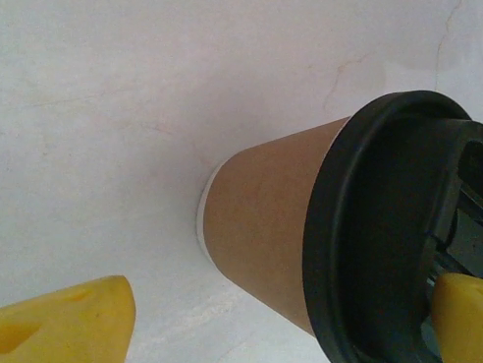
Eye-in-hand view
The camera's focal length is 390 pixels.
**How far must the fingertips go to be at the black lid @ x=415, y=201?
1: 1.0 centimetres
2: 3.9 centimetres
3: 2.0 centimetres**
2

